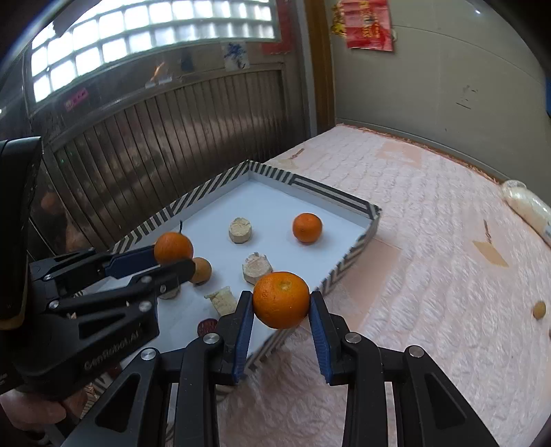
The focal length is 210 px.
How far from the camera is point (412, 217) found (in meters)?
0.246

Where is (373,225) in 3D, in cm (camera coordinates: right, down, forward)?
(9.9, -2.0, 20.1)

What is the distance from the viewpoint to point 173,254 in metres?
0.149

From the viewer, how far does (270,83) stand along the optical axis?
0.467 metres

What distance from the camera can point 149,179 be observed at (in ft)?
1.170

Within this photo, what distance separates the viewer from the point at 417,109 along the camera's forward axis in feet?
1.516

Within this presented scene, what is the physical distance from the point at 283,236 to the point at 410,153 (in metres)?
0.396

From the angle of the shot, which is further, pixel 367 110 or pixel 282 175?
pixel 367 110

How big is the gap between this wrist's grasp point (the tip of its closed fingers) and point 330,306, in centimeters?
7.0

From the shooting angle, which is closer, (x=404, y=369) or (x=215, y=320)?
(x=404, y=369)

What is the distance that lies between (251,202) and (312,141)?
0.902ft

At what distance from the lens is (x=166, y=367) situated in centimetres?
6.2

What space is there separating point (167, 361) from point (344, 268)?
15.9 centimetres

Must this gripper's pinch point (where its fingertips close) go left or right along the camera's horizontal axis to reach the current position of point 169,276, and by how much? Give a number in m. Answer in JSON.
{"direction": "left", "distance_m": 0.073}

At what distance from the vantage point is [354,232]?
0.768ft

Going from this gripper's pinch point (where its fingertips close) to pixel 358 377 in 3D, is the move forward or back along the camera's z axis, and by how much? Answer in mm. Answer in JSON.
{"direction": "back", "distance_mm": 74}

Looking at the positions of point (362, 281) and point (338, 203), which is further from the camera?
point (338, 203)

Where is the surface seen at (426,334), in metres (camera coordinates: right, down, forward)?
(0.133, 0.080, 0.141)

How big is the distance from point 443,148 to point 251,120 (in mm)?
604

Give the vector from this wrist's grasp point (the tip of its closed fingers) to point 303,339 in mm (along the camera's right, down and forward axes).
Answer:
(20, 41, 31)

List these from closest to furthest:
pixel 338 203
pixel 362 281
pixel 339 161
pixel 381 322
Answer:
pixel 381 322
pixel 362 281
pixel 338 203
pixel 339 161

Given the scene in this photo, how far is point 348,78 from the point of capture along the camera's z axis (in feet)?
1.777

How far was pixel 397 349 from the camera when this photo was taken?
0.457ft

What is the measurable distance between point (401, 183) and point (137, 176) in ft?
1.583

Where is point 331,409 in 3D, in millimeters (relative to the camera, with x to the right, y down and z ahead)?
(40, 121, 116)

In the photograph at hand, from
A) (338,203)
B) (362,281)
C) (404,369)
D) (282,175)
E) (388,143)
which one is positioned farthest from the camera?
(388,143)

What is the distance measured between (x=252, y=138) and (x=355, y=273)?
476mm
